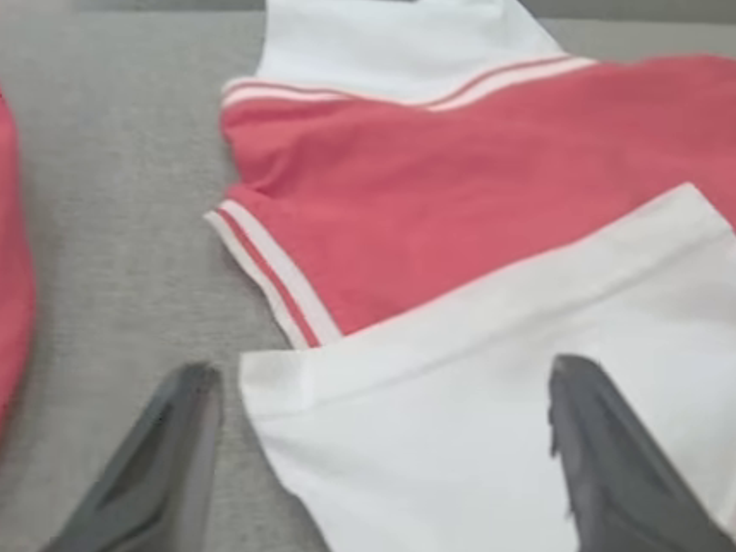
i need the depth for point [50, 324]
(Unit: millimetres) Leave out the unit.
216

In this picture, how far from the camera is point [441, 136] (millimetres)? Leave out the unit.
273

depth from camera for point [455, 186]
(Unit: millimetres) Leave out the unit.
264

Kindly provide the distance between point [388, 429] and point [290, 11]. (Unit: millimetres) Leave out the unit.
220

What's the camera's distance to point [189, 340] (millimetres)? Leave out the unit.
217

